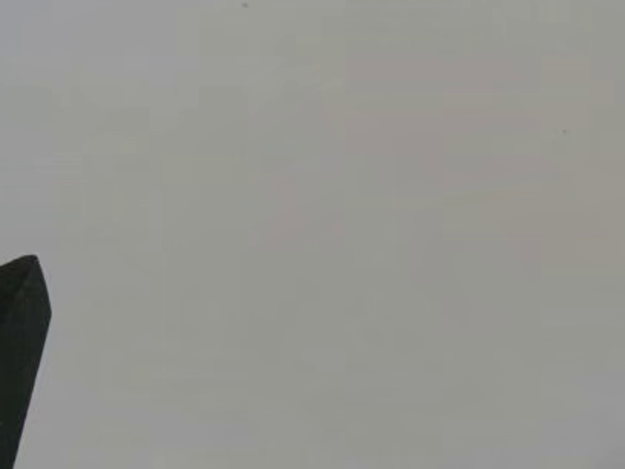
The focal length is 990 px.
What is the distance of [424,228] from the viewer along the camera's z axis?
0.40m

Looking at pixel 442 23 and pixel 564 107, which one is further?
pixel 442 23

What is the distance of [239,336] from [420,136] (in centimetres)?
14.1

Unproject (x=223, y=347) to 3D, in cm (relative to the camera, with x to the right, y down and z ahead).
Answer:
(-3.1, 4.1, 35.3)

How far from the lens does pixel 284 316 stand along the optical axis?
0.36 metres

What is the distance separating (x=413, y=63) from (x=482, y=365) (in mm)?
191

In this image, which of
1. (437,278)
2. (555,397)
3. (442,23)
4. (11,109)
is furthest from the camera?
(442,23)

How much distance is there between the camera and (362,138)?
1.455 ft

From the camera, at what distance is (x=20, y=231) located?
39.6 cm

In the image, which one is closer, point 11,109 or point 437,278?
point 437,278

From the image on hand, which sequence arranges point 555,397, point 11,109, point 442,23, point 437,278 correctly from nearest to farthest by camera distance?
1. point 555,397
2. point 437,278
3. point 11,109
4. point 442,23

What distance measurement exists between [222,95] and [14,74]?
0.10 meters

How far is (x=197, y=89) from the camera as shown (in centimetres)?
46.9

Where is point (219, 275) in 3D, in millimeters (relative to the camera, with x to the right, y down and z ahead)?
(-35, 16, 380)

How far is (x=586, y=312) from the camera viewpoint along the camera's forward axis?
0.37m

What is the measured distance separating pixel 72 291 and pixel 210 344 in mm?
59

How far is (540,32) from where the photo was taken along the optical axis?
511 mm

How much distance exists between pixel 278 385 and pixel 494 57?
0.23 metres

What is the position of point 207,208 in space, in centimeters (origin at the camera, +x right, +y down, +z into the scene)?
(-4.3, -1.0, 40.9)

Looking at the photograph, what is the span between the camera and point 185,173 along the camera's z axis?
0.42 metres

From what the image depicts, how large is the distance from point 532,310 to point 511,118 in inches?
4.79

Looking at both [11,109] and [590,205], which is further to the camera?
[11,109]

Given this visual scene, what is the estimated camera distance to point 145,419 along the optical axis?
330mm
